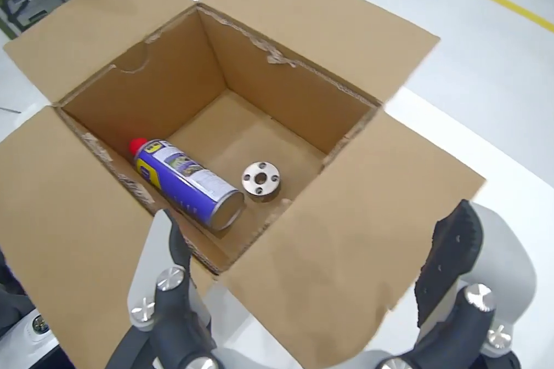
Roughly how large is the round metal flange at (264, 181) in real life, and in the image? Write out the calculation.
Physical span ≈ 5.8 cm
Edge pixels: (242, 181), (280, 181)
Span in the image = 280 − 242 = 38 px
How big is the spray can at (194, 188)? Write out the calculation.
Physical span ≈ 19.9 cm
Edge pixels: (129, 144), (236, 217)
Span in the image = √((236 − 129)² + (217 − 144)²) = 130 px
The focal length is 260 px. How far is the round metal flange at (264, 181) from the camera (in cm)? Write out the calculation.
Depth = focal length × physical span / span in the image = 260 × 5.8 / 38 = 39.7 cm
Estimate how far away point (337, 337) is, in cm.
20.1
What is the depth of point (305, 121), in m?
0.40
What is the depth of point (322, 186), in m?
0.24
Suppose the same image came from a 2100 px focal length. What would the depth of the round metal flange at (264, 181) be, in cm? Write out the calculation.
Depth = focal length × physical span / span in the image = 2100 × 5.8 / 38 = 320.5 cm
